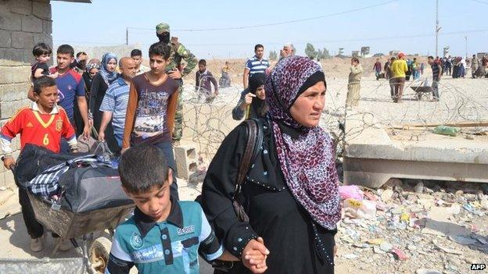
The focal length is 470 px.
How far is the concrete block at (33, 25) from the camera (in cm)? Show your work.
Endpoints: (21, 24), (44, 24)
Real size ~ 31.9 cm
Size in the image = 44 - 21 = 23 px
Depth = focal length * real size / size in the image = 470 * 31.9 / 23 = 651.9 cm
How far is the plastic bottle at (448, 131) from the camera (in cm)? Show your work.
Endpoints: (433, 128), (458, 132)
Real size ~ 36.9 cm
Size in the image = sqrt((458 - 433)**2 + (132 - 128)**2) = 25 px
Depth = focal length * real size / size in the image = 470 * 36.9 / 25 = 693.7 cm
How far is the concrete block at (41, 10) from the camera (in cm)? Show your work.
Endpoints: (44, 0), (44, 20)
Real size ~ 29.5 cm
Size in the image = 20 - 0 = 20 px
Depth = focal length * real size / size in the image = 470 * 29.5 / 20 = 693.2 cm
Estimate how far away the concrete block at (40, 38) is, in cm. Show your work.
Endpoints: (31, 37), (52, 38)
Real size ~ 31.1 cm
Size in the image = sqrt((52 - 31)**2 + (38 - 37)**2) = 21 px
Depth = focal length * real size / size in the image = 470 * 31.1 / 21 = 696.0 cm
